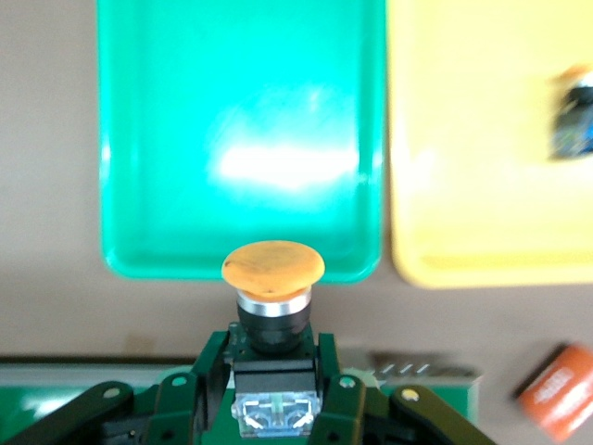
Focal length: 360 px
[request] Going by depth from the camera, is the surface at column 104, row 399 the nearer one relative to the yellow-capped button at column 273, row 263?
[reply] Yes.
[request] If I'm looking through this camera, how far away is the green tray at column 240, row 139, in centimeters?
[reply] 33.7
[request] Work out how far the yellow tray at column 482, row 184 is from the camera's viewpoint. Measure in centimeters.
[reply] 33.7
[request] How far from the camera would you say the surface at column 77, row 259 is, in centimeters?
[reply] 35.0
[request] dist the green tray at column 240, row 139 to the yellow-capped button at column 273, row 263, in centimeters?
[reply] 22.4
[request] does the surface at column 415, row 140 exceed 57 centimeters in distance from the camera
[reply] No.
